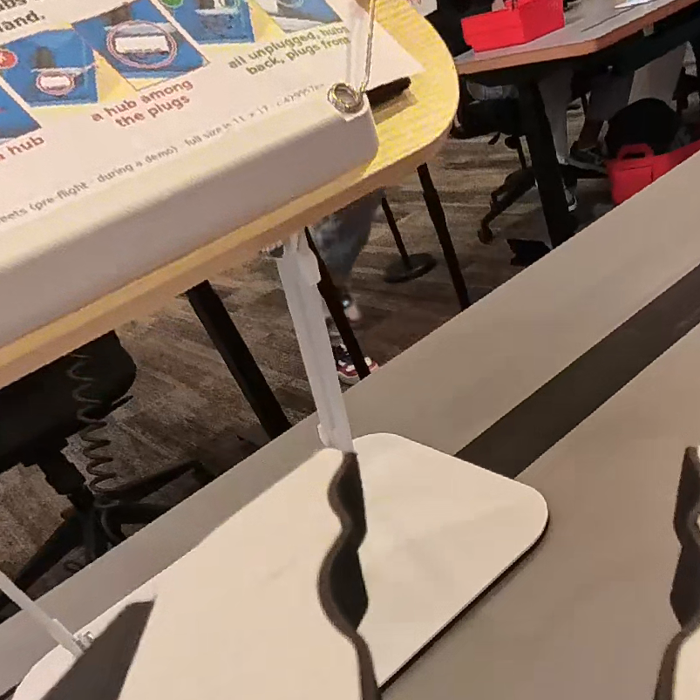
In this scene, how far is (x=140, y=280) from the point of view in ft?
0.78

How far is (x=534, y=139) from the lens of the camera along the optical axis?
2.49 m

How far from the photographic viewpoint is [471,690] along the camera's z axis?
0.765 feet

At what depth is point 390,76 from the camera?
28.5 cm

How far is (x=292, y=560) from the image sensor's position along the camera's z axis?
0.10 metres

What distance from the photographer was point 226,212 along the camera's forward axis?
24.3cm

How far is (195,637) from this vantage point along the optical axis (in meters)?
0.09

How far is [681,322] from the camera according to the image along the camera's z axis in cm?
40.6
